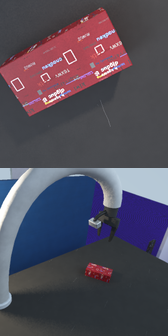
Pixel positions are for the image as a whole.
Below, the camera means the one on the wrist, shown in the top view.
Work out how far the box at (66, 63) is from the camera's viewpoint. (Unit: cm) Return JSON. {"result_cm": 26.2}
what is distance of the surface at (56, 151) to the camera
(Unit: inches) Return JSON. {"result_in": 13.8}
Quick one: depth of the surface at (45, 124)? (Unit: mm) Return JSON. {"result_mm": 335}
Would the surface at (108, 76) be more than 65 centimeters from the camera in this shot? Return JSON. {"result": false}
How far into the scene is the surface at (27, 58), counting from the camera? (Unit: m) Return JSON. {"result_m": 0.259}
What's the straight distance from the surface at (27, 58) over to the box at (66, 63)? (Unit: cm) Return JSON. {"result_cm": 4.0}
